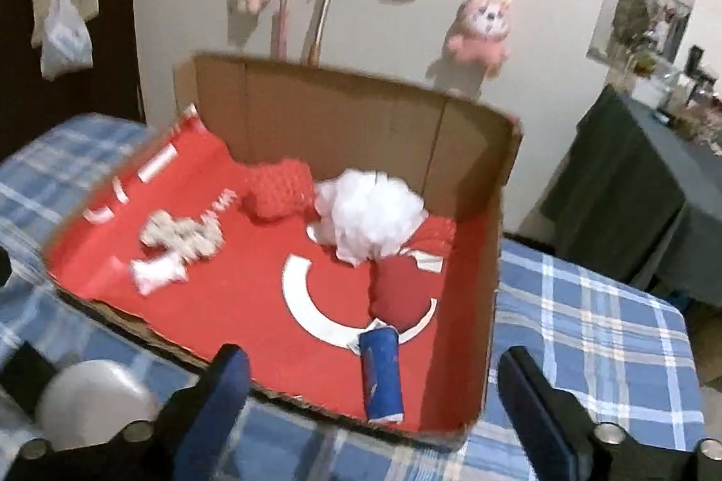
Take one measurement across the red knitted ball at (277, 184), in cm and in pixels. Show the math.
True size ~ 5.4 cm
Endpoints: (277, 163), (279, 219)
Size in pixels = sqrt((279 - 277)**2 + (219 - 163)**2) = 56 px
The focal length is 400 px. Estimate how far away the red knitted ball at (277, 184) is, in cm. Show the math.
Depth = focal length * true size / size in pixels = 400 * 5.4 / 56 = 38.6 cm
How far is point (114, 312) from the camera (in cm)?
27.2
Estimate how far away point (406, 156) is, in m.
0.400
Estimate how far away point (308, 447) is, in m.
0.239
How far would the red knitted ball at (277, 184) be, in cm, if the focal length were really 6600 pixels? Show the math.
Depth = focal length * true size / size in pixels = 6600 * 5.4 / 56 = 636.4 cm
